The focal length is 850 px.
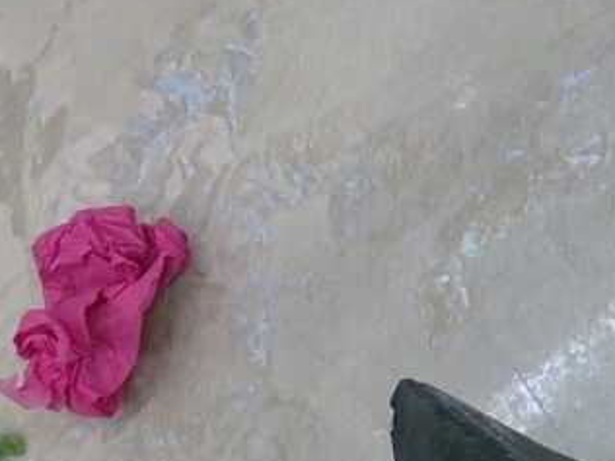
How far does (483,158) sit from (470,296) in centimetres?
4.2

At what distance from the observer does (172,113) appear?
303 mm

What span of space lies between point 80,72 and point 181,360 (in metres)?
0.122

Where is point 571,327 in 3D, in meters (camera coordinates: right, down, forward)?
(0.070, 0.027, 0.246)

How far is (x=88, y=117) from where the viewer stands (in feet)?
1.027

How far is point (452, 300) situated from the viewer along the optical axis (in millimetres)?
257

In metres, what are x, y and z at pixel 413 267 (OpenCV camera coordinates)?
(0.030, 0.011, 0.263)

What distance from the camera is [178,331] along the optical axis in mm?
278

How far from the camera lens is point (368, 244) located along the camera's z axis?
0.269m

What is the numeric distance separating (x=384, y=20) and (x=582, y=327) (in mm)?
116

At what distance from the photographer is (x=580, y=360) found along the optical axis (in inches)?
9.55

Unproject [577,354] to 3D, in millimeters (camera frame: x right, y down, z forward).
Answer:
(71, 34, 243)

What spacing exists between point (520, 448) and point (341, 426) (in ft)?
0.464

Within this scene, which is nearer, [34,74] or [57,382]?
[57,382]

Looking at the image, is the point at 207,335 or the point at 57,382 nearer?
the point at 57,382

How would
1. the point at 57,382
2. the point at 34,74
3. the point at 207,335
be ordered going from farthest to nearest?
1. the point at 34,74
2. the point at 207,335
3. the point at 57,382

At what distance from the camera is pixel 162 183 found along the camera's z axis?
11.65 inches

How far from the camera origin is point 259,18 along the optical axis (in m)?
0.303

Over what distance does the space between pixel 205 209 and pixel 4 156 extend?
0.302 ft

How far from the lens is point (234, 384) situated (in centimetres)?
26.8

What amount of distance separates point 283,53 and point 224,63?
0.070ft

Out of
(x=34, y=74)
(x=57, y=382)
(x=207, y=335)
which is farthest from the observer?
(x=34, y=74)
